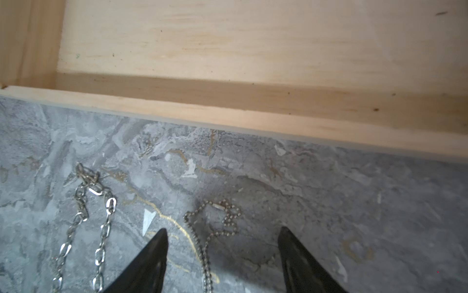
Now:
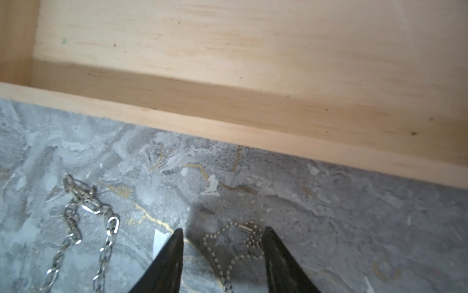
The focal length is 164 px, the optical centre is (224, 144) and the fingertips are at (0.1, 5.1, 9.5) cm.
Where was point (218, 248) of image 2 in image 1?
[196, 225]
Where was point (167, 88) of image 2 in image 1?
[152, 86]
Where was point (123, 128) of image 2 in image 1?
[120, 122]
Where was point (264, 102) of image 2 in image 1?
[232, 91]
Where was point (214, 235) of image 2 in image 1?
[192, 213]
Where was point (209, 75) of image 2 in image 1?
[185, 72]
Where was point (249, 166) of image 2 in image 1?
[222, 150]
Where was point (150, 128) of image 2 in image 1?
[140, 121]
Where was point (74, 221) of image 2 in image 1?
[83, 202]
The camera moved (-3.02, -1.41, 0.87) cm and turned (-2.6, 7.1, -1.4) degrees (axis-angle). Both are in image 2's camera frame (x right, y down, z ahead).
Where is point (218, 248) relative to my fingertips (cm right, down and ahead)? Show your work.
Same point in image 1: (196, 225)
Lens distortion: small
Without the rotation = (196, 225) rotated by (2.6, -7.1, 1.4) degrees = (173, 217)
Parallax in x = 173 − 218 = -45 px
Pixels from centre = 173 − 224 = -51 px
Depth = (focal length × move right − pixels from centre × move ahead) / parallax = (164 × (-3.02) − (-51) × 0.87) / (-45) = (-495.28 − (-44.37)) / (-45) = -450.91 / (-45) = 10.0 cm
Right of the camera ≈ -0.4 cm
Down from the camera ≈ 5.9 cm
Offset = (right, down, depth) − fingertips = (-0.4, 5.9, 10.0) − (0.1, 5.1, 9.5) = (-0.5, 0.8, 0.5) cm
Between the fingers? yes
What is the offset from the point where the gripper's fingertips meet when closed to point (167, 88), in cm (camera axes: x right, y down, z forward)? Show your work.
Same point in image 1: (152, 86)
Lens distortion: small
Without the rotation = (152, 86) rotated by (2.6, -7.1, 1.4) degrees = (126, 71)
Parallax in x = 126 − 167 = -41 px
Pixels from centre = 126 − 224 = -98 px
Depth = (focal length × move right − pixels from centre × move ahead) / parallax = (164 × (-3.02) − (-98) × 0.87) / (-41) = (-495.28 − (-85.26)) / (-41) = -410.02 / (-41) = 10.0 cm
Right of the camera ≈ -3.5 cm
Down from the camera ≈ -3.2 cm
Offset = (right, down, depth) − fingertips = (-3.5, -3.2, 10.0) − (0.1, 5.1, 9.5) = (-3.6, -8.3, 0.5) cm
Between the fingers? no
